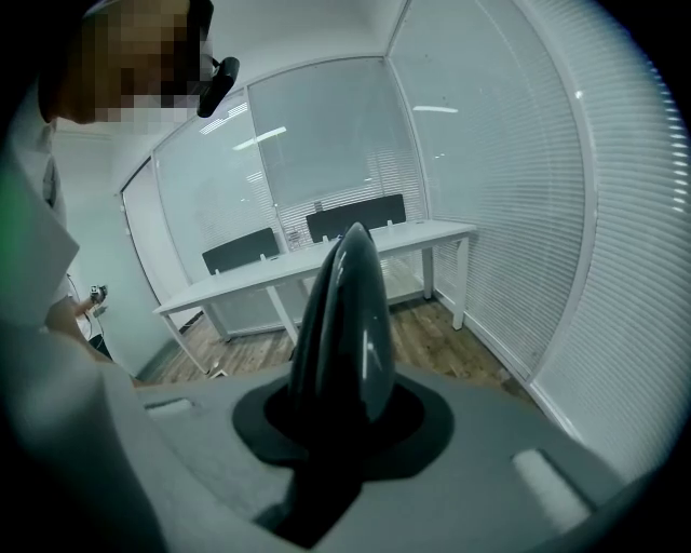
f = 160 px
1. Has the white long table seen at <289, 266> got more than 20 inches of space between it and the camera?
Yes.
2. What's the z-distance of pixel <481, 294> from the camera? In inches, please.
33.8 inches.
3. distance from camera to pixel <292, 152>? In inches, please.
41.4 inches.
4. What's the depth to pixel <278, 184>? In inches, please.
44.6 inches.
5. For pixel <284, 211> and pixel <323, 257>, how much farther from the camera is the first? In inches, please.
14.2 inches.
6. Depth of pixel <225, 255> minus depth of pixel <493, 227>? In inches, please.
24.5 inches.
7. Between the white long table seen at <289, 266> and pixel <323, 257>, what's the distance? In inches, please.
7.7 inches.
